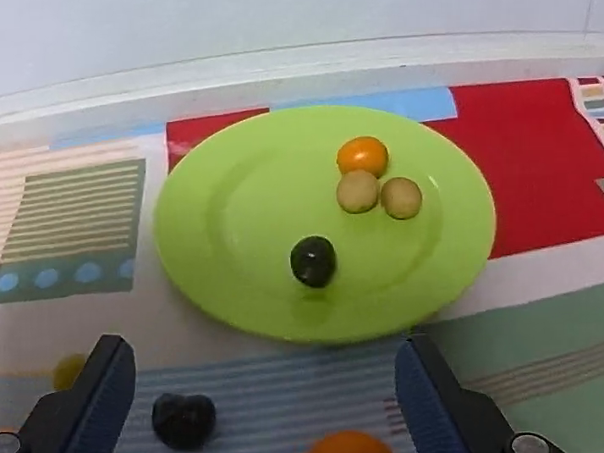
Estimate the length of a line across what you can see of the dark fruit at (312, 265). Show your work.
Physical span ≈ 3.0 cm
Edges: (312, 235), (312, 289)
Apparent span = 289 − 235 = 54 px
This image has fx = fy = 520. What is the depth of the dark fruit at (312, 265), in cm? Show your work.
Depth = focal length × physical span / apparent span = 520 × 3.0 / 54 = 28.9 cm
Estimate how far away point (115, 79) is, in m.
0.410
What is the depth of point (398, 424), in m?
0.230
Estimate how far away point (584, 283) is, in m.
0.276
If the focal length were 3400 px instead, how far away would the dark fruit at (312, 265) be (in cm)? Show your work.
Depth = focal length × physical span / apparent span = 3400 × 3.0 / 54 = 188.9 cm
